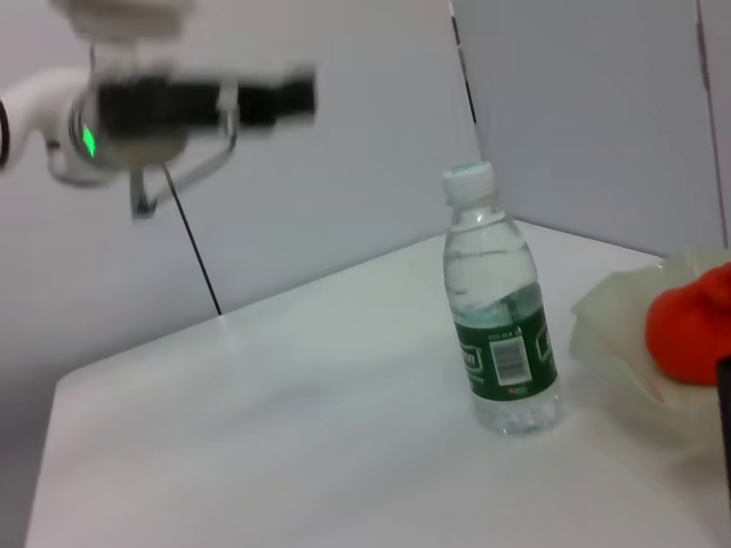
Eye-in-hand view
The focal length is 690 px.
Relative to the camera, the surface at (409, 341) sits at a depth of 64.2 centimeters.
The camera sees the surface at (660, 93) at a depth of 60.3 centimeters.
From where the picture was taken, the surface at (257, 391) is about 62.6 centimeters away.
Comparing the surface at (585, 449) with the surface at (324, 194), the object at greater depth is the surface at (324, 194).
In camera coordinates, the surface at (360, 271) has a depth of 88.1 centimeters.
Measured from the camera, the surface at (467, 337) is 44.6 centimeters away.
